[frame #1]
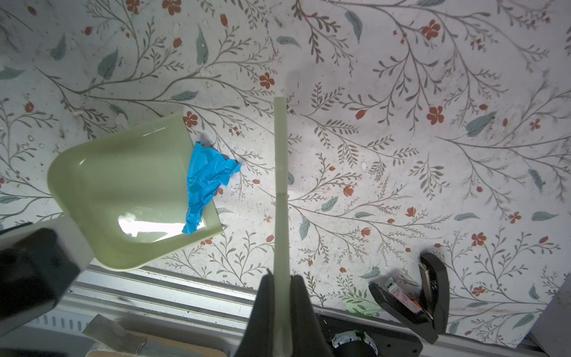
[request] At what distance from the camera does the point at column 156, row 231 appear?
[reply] Roughly 23.2 cm.
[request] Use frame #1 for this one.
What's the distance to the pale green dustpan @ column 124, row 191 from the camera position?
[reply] Roughly 21.5 cm.
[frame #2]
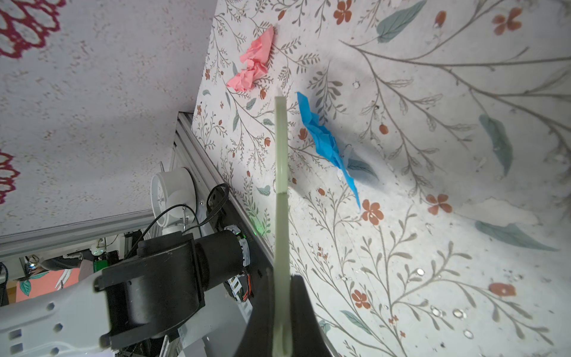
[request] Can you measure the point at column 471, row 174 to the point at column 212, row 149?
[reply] Roughly 33.5 cm.
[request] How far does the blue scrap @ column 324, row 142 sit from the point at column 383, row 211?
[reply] Roughly 7.4 cm.
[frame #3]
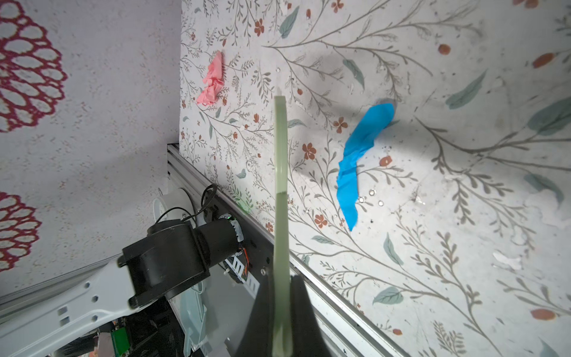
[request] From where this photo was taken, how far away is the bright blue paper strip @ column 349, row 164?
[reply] Roughly 20.1 cm.
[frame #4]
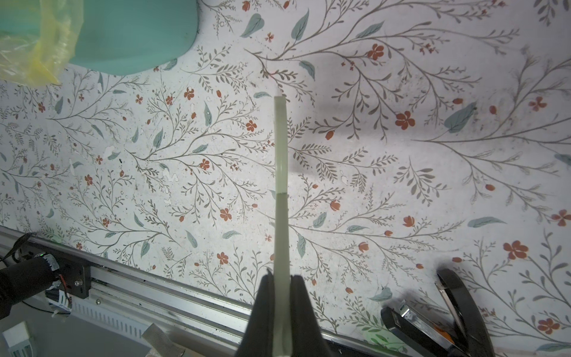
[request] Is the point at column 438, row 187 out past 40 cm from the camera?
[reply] No.
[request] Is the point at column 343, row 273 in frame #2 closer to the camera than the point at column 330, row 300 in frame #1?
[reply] Yes.
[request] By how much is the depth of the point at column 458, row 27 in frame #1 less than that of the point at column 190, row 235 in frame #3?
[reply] 8.2 cm.
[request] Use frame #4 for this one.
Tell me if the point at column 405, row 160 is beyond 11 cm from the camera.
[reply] Yes.
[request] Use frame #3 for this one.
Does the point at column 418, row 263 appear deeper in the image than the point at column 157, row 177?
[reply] No.
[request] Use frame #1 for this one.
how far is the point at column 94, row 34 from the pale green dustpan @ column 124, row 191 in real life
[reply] Roughly 14.4 cm.
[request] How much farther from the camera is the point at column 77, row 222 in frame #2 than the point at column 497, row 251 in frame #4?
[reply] 25.3 cm.
